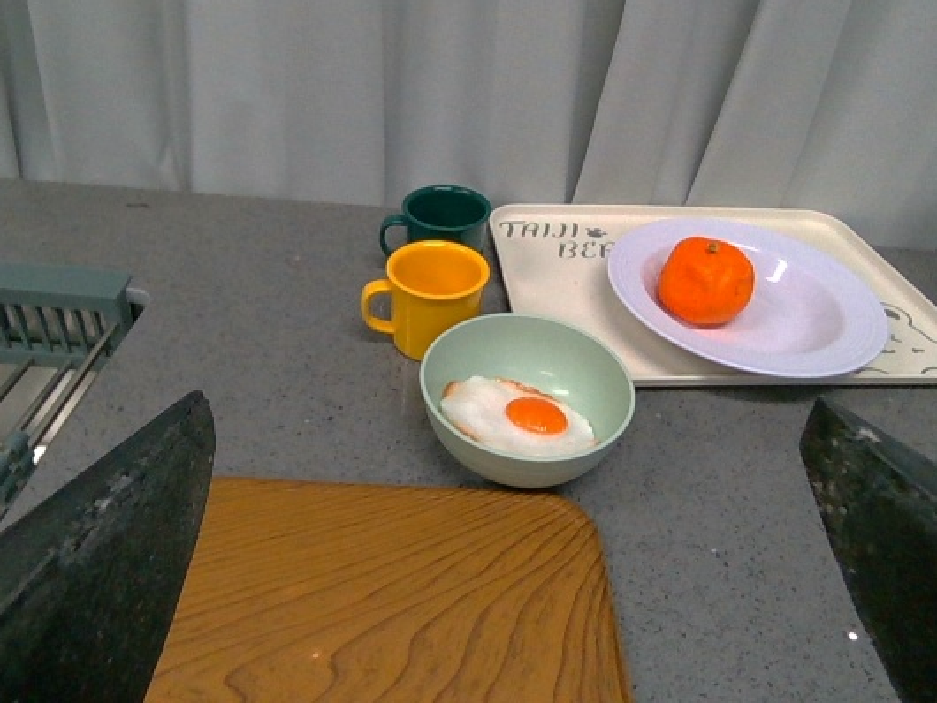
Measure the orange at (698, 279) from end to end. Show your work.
Physical span: about 7.1 cm
Endpoints: (664, 268), (749, 297)
Span in the image = sqrt((749 - 664)^2 + (297 - 268)^2) = 90 px
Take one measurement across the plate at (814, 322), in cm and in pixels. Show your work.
Physical span: about 22.7 cm
Endpoints: (613, 249), (883, 347)
Span in the image = sqrt((883 - 613)^2 + (347 - 249)^2) = 287 px
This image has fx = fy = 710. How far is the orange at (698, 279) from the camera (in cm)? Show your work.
Distance from the camera = focal length * physical span / span in the image = 710 * 7.1 / 90 = 56.0 cm
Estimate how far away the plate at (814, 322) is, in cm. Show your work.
Distance from the camera = focal length * physical span / span in the image = 710 * 22.7 / 287 = 56.2 cm
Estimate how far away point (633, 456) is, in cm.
48.0
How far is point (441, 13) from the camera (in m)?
0.654
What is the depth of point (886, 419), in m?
0.526
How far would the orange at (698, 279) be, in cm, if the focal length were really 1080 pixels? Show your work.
Distance from the camera = focal length * physical span / span in the image = 1080 * 7.1 / 90 = 85.2 cm
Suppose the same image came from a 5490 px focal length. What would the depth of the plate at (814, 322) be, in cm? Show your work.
Distance from the camera = focal length * physical span / span in the image = 5490 * 22.7 / 287 = 434.2 cm
